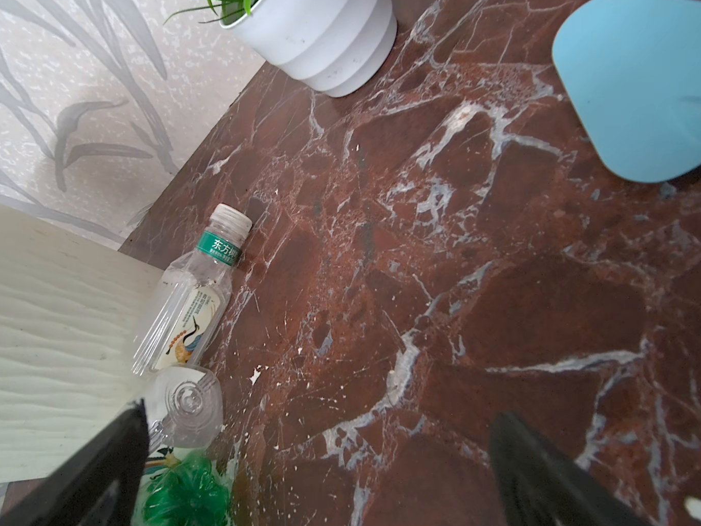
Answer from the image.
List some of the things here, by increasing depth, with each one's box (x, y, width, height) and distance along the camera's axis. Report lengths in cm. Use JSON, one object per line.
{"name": "clear plastic bottle", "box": [141, 365, 82, 88], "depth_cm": 26.9}
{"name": "clear plastic bottle", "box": [132, 204, 120, 172], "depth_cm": 30.6}

